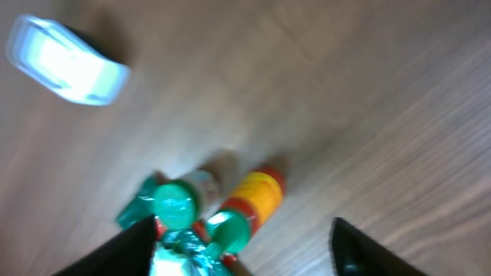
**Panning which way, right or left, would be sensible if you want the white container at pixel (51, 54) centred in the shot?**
left

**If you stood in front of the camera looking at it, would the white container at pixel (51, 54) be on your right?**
yes

